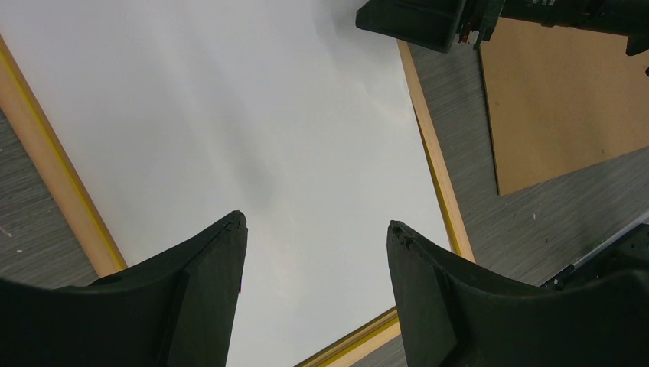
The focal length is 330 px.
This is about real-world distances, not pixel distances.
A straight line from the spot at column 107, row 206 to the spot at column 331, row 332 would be 247 mm long.
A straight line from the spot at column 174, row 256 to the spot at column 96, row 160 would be 233 mm long.
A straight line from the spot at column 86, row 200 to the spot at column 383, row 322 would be 309 mm long.
